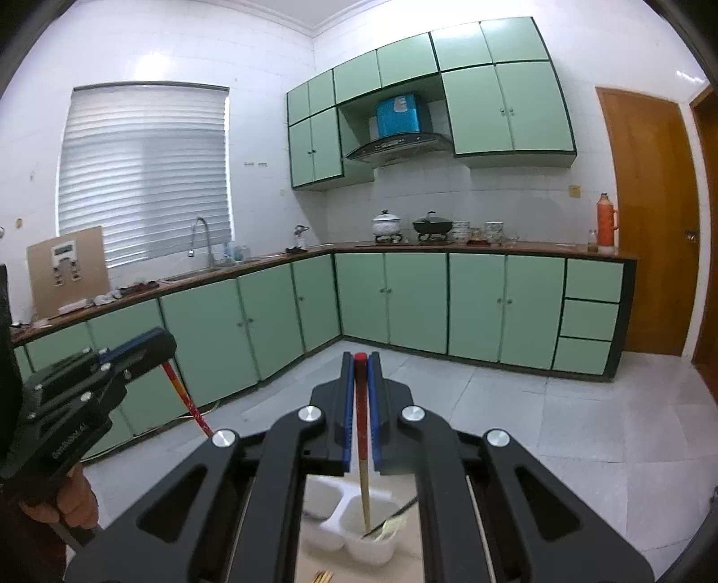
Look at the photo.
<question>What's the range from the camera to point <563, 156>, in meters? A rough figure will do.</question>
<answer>1.1 m.</answer>
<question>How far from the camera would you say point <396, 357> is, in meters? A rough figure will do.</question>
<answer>2.0 m.</answer>
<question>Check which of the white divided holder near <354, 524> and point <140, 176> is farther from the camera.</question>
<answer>Point <140, 176>.</answer>
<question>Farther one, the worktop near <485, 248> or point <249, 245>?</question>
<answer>Point <249, 245>.</answer>
